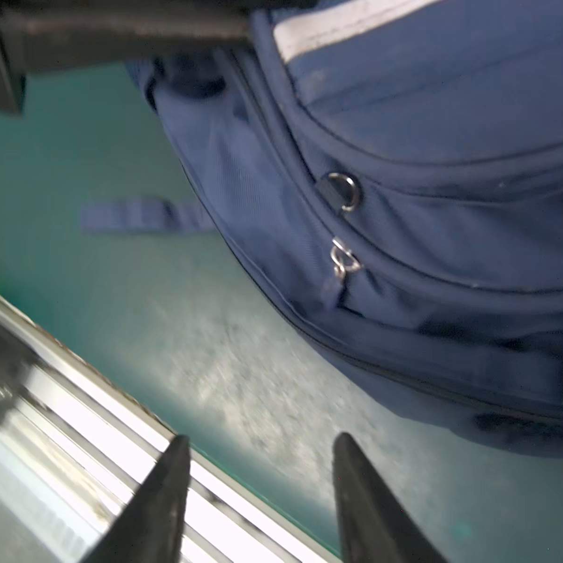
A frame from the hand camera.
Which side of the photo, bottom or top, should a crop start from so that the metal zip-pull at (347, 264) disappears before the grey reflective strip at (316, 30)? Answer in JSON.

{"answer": "bottom"}

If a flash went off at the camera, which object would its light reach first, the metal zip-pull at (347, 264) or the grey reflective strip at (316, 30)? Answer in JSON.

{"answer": "the grey reflective strip"}

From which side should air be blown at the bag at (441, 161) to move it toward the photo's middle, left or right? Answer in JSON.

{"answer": "right"}

